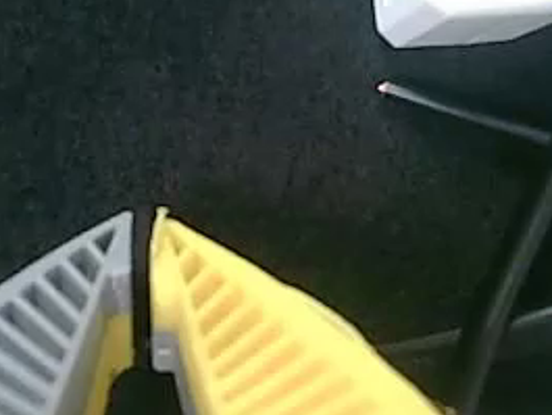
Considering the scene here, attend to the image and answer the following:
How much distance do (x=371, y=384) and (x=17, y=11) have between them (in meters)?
0.07

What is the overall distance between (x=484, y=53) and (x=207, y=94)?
39 millimetres

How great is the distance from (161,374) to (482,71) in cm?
6.0

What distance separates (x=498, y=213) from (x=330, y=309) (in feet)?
0.09

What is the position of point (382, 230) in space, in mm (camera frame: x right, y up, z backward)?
(14, -3, -133)

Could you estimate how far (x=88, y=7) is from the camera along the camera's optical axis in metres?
0.12

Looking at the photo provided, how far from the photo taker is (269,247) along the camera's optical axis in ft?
0.43

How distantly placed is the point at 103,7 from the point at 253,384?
5.7 cm

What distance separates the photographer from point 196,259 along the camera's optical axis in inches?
4.64

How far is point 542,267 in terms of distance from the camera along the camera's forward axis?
0.14 m

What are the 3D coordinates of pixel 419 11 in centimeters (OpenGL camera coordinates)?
(1.7, 2.2, -10.9)

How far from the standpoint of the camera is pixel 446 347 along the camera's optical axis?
13.0 cm

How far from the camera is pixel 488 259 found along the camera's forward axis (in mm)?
135

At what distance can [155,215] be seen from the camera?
128mm

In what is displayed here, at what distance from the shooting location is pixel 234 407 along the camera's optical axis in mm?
95

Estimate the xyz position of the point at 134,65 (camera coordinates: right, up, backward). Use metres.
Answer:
(-0.019, 0.019, -0.126)

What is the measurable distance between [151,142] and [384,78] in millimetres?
33

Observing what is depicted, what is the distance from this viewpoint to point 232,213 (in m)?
0.13
